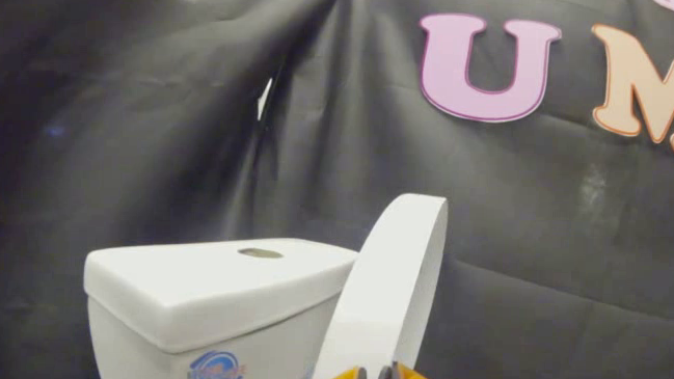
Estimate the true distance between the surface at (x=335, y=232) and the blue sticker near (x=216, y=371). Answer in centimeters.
48.9
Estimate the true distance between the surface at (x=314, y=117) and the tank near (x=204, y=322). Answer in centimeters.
59.9
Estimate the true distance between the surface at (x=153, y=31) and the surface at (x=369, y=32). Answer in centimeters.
50.5
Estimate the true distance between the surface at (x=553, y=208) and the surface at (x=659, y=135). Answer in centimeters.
31.4
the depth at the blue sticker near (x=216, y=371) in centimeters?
17.4
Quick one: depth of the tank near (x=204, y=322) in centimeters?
16.9
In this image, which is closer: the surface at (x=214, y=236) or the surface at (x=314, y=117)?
surface at (x=214, y=236)
